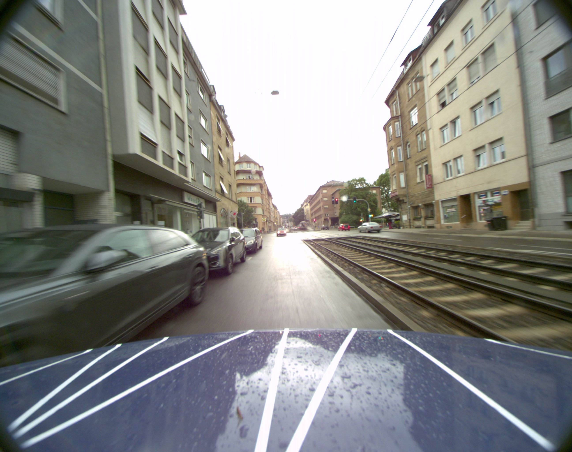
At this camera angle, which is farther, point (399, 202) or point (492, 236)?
point (399, 202)

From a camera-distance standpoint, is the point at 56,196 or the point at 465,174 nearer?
the point at 56,196

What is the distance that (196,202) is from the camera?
51.5 feet

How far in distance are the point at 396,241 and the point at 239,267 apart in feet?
36.4

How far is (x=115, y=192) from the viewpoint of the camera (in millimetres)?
8401

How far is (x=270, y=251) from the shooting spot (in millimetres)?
13925

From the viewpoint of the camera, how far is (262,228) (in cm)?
5403

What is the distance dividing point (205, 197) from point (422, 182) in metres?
23.7

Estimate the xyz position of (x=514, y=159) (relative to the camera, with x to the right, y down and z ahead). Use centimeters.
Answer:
(1577, -476, 1391)

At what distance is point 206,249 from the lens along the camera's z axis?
21.9 ft

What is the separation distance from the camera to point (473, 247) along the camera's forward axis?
982cm

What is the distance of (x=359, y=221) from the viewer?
58338mm

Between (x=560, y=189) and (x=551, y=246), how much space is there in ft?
18.5

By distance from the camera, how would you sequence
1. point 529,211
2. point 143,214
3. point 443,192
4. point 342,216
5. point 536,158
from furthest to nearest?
point 342,216 > point 443,192 > point 529,211 > point 536,158 > point 143,214

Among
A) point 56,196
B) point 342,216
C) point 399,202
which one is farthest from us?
point 342,216

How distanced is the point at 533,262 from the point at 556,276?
3.68 ft

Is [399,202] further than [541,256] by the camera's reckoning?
Yes

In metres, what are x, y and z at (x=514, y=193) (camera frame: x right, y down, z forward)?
(16.30, -2.50, 14.40)

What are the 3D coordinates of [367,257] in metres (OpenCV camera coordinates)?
(3.93, 1.41, 9.76)

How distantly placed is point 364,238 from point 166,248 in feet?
56.0

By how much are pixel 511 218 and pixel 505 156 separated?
4.47 metres

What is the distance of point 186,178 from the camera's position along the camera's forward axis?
12181 millimetres

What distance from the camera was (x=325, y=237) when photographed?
23769 mm
